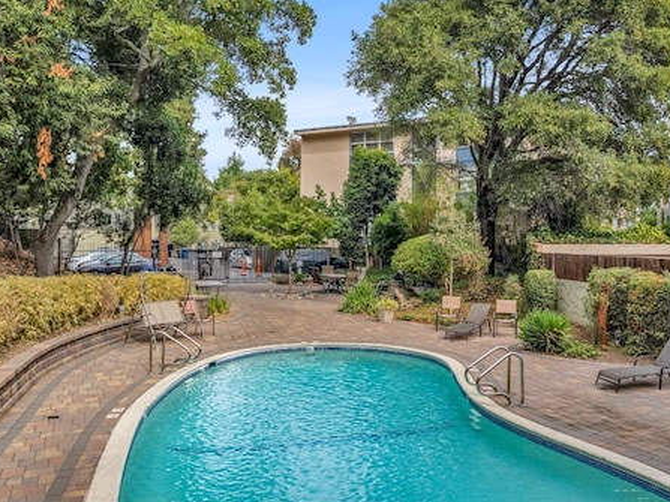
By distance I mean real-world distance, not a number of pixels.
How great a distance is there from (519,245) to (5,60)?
52.0 ft

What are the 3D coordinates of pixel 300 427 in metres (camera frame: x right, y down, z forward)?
(-0.44, 2.30, 7.07)

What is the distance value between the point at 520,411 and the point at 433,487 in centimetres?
197

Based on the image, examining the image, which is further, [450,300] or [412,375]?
[450,300]

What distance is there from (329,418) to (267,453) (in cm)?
141

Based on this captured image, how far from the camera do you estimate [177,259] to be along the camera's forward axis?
31.1 m

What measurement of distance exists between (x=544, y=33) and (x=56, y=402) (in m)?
16.9

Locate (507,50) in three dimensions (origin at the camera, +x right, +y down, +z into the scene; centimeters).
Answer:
(540, -628, 1648)

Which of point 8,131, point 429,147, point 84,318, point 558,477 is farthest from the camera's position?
point 429,147

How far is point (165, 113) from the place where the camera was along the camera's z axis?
16.8 m

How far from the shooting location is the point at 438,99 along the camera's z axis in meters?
16.9

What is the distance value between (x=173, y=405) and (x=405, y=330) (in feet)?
23.5

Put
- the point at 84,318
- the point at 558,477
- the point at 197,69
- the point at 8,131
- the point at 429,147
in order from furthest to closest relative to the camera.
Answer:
the point at 429,147, the point at 197,69, the point at 84,318, the point at 8,131, the point at 558,477

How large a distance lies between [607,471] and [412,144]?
646 inches

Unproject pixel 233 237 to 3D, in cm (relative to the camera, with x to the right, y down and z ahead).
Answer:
(-457, -61, 2427)

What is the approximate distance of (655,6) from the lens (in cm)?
1546

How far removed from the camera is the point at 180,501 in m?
5.14

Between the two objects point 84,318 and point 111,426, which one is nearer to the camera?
point 111,426

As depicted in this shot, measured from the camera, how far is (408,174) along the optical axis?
1162 inches

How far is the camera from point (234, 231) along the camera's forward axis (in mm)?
21540

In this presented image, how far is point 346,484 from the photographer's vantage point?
17.8 feet

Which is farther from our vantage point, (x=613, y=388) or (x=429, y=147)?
(x=429, y=147)

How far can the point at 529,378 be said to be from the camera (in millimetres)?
8506
